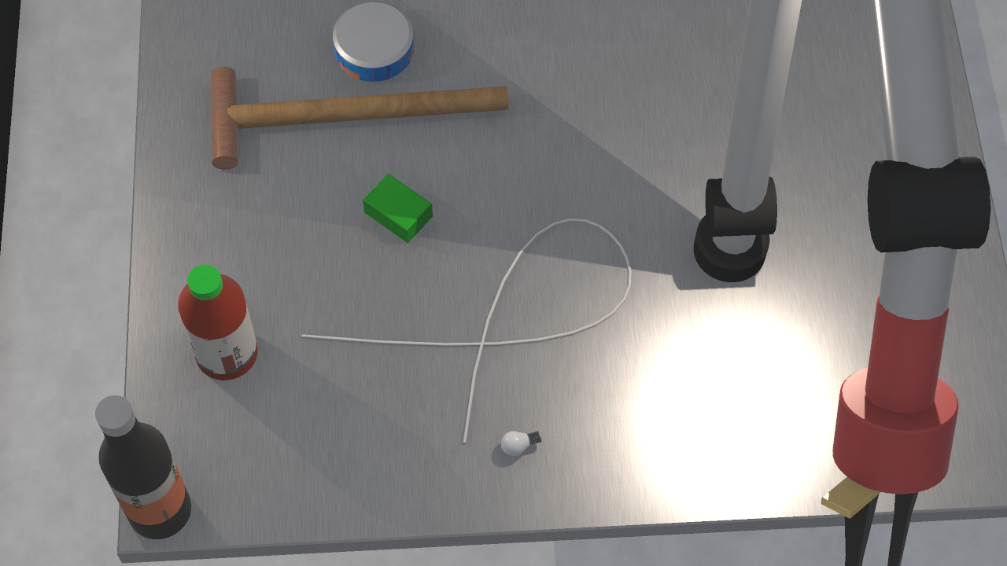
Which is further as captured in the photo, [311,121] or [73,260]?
[73,260]

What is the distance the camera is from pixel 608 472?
66.66 inches

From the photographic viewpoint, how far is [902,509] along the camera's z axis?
1.236 metres

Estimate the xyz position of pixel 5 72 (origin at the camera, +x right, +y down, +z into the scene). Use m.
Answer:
(-0.737, -0.311, 2.638)

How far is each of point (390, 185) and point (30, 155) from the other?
1.020 m

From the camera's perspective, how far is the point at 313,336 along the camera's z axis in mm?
1752

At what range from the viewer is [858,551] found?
119.3cm

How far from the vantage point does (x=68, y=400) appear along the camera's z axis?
245.5 centimetres

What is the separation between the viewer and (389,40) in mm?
1876

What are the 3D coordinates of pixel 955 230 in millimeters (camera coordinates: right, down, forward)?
(269, -31, 1063)

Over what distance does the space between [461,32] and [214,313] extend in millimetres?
473

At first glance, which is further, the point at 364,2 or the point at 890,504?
the point at 364,2

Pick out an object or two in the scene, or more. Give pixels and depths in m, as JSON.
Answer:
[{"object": "bottle", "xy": [217, 324], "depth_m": 1.635}, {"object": "hammer", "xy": [330, 110], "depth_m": 1.849}]

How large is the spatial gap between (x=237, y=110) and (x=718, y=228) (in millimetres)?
517

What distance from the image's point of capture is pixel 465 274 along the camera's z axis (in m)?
1.789

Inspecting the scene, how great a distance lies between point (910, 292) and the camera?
1.095 meters

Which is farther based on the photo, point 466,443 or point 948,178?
point 466,443

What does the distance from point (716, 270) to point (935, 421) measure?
64.2cm
